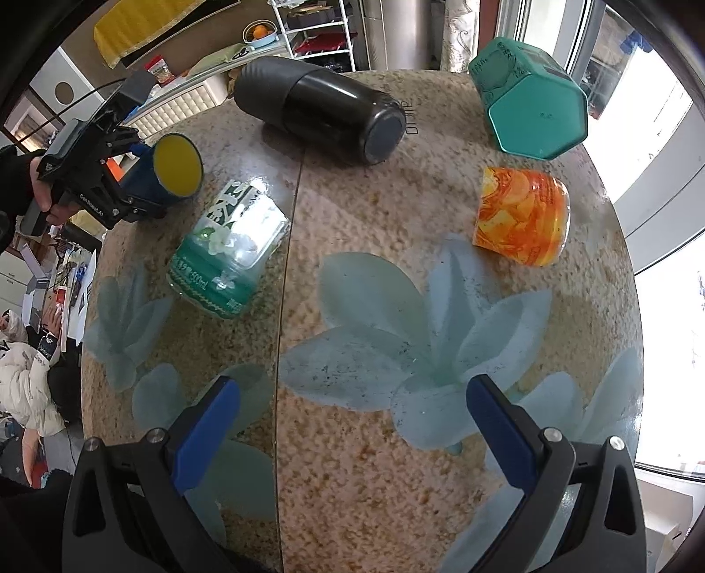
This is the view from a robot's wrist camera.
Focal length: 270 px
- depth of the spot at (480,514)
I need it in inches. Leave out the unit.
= 5.3
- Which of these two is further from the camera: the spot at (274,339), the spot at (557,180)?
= spot at (274,339)
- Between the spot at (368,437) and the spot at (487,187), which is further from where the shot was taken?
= spot at (368,437)
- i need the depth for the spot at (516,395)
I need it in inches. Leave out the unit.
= 6.1
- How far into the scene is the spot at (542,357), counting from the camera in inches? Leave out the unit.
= 6.2
